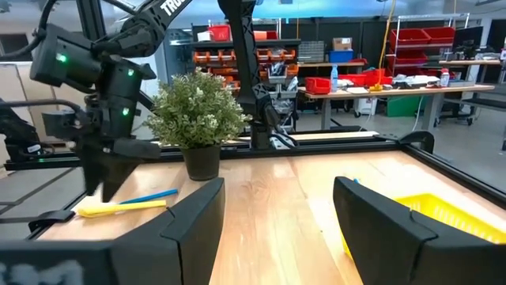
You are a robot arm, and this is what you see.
<question>A curtain is raised over the photo from its bottom edge. Which of the blue pen located at [169, 192] or the plant located at [199, 119] gets covered first?</question>
<answer>The blue pen.</answer>
<question>Coming at the plant located at [199, 119] from the side opposite the gripper: is that from the left or right in the image?</question>
<answer>Left.</answer>
